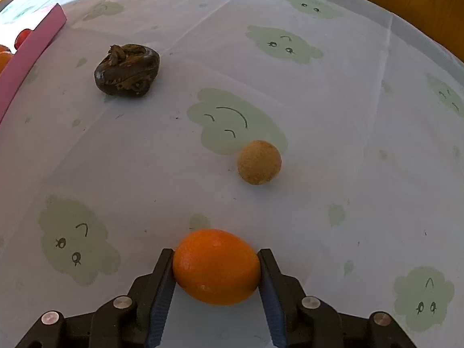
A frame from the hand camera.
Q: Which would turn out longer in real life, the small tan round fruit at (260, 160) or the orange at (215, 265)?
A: orange
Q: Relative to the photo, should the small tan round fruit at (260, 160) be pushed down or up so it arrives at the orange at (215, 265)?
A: down
